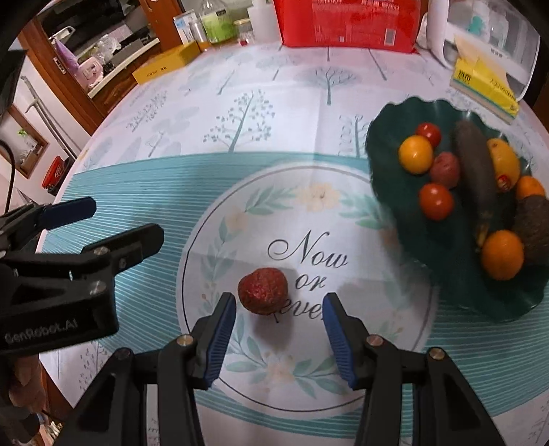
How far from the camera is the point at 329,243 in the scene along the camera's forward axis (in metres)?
0.158

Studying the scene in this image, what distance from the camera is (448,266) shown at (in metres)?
0.119

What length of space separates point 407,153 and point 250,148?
0.490ft

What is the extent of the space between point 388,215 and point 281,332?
4.70 inches

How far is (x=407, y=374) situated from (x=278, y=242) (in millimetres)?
125

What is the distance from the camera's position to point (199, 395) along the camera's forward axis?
121 mm

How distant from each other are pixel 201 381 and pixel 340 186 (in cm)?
16.7

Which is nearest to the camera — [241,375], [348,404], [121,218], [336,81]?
[348,404]

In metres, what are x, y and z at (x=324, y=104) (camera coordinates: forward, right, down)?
(0.235, 0.059, -0.145)

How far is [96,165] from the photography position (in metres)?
0.298

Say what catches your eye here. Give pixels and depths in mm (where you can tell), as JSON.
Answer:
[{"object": "red package", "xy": [346, 17]}, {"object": "yellow tissue pack", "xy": [486, 83]}, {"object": "red bumpy lychee", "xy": [263, 290], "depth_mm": 125}, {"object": "dark green leaf-shaped plate", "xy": [393, 128], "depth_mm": 179}]

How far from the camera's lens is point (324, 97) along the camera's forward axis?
0.795ft

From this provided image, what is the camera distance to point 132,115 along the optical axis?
35.2cm

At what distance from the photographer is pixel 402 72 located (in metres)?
0.262

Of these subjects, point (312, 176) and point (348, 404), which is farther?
point (312, 176)

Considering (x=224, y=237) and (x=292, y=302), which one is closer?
(x=292, y=302)

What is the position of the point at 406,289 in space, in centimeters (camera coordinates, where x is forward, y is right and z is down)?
(13.1, 9.4, 4.5)

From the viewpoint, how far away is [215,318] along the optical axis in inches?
3.56
